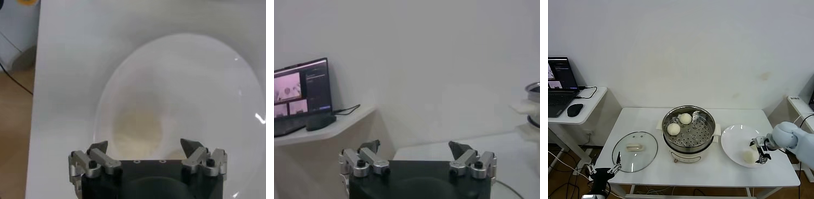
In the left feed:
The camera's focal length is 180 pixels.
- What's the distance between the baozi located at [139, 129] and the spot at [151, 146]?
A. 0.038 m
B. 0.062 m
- A
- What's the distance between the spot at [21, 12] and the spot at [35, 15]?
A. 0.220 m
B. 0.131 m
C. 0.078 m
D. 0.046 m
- D
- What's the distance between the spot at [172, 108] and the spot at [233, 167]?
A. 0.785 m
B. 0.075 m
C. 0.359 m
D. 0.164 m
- D
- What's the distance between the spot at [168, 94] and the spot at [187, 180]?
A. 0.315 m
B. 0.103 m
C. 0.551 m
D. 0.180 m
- D
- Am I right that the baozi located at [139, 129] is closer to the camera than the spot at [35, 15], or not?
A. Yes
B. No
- A
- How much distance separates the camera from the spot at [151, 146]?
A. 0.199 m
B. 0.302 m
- B
